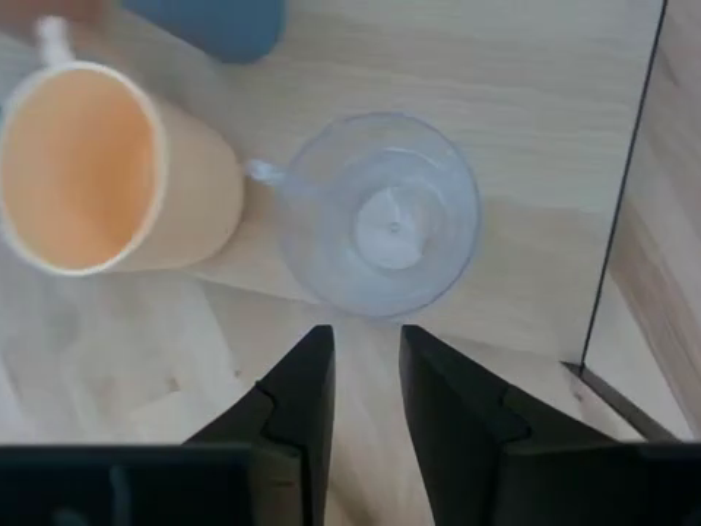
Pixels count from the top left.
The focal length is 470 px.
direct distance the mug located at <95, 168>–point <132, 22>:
10.8 cm
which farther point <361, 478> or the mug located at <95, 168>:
Point <361, 478>
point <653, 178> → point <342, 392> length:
21.3 cm
